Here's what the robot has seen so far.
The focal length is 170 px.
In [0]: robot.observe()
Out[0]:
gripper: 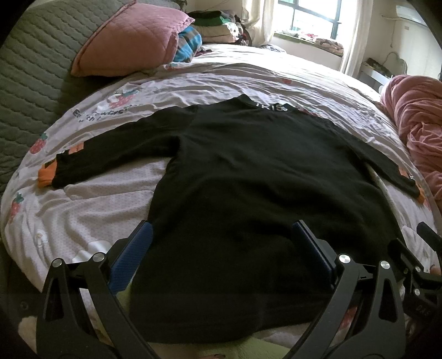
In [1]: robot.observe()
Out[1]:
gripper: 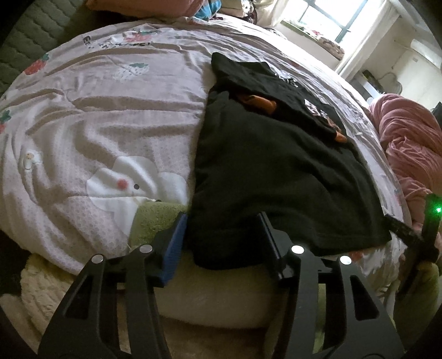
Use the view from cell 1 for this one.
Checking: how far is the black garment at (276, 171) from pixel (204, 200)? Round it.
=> The direct distance between the black garment at (276, 171) and pixel (204, 200) works out to 9 cm.
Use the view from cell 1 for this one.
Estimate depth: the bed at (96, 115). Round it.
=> From where the picture was taken, the bed at (96, 115) is about 15 cm away.
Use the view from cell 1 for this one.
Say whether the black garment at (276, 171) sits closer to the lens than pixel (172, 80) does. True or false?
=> true
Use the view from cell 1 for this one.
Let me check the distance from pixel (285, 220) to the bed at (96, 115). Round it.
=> A string stretched from pixel (285, 220) to the bed at (96, 115) would measure 23 cm.
